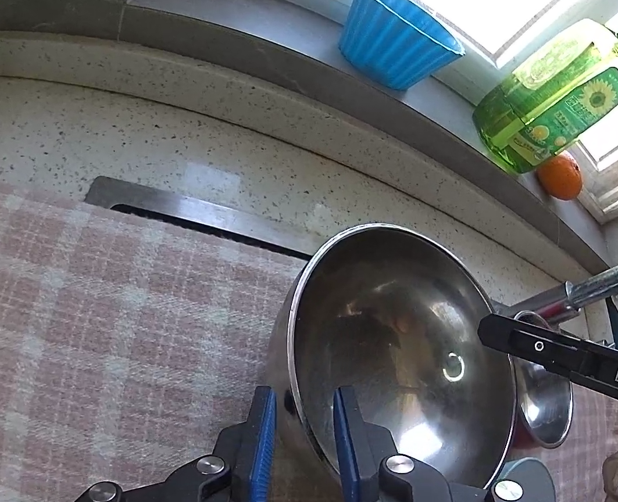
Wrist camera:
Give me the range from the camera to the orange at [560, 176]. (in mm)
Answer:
370 mm
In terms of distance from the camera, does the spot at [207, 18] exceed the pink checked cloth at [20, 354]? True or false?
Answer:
true
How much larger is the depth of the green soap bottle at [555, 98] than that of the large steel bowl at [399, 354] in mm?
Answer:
83 mm
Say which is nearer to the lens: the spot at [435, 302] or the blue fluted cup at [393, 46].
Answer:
the spot at [435, 302]
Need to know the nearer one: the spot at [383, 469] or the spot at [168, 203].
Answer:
the spot at [383, 469]
